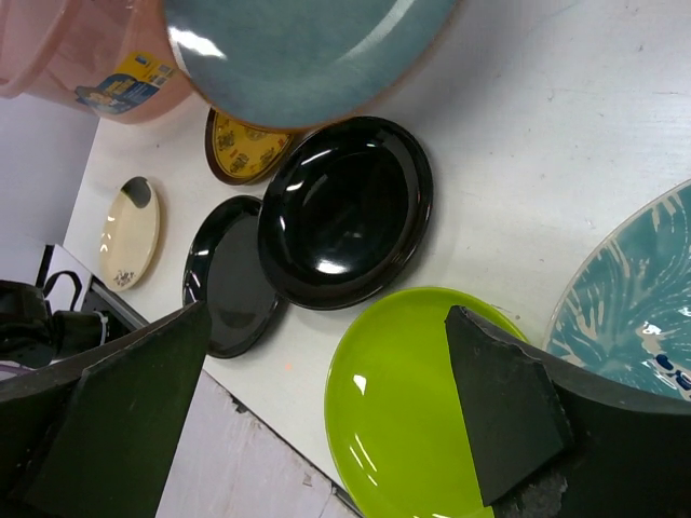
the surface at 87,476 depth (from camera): 8 centimetres
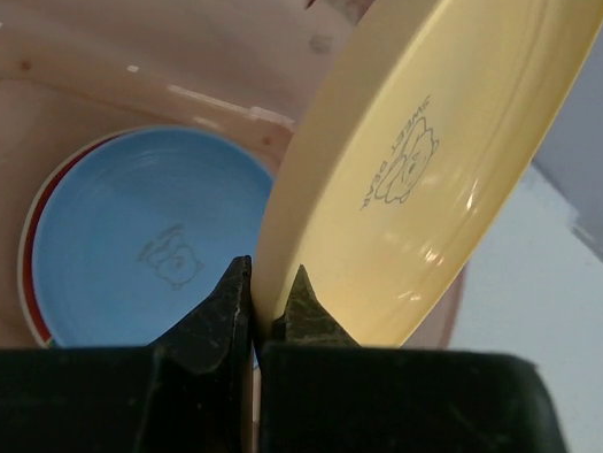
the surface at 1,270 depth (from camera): 32 centimetres
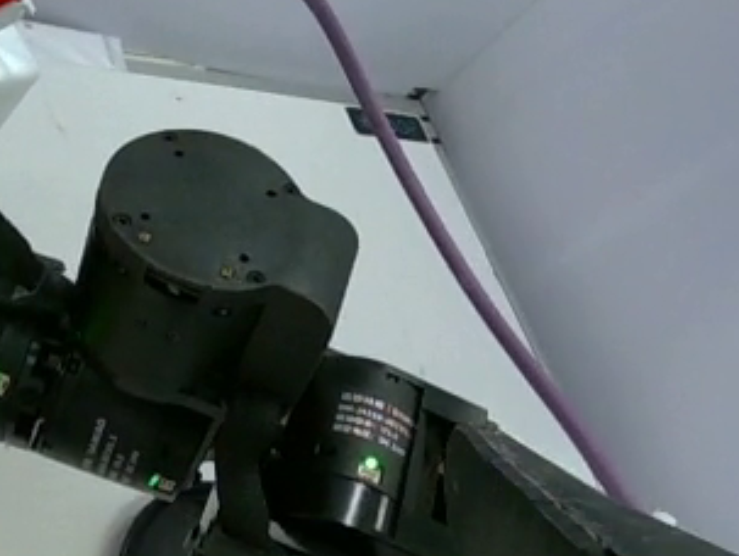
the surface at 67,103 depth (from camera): 73 centimetres
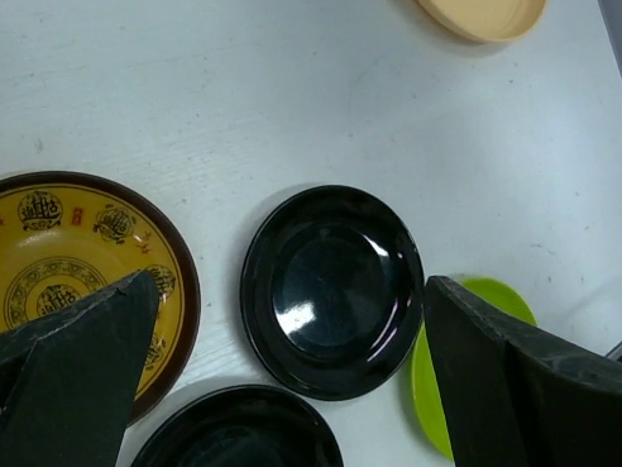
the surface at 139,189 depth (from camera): 31 centimetres
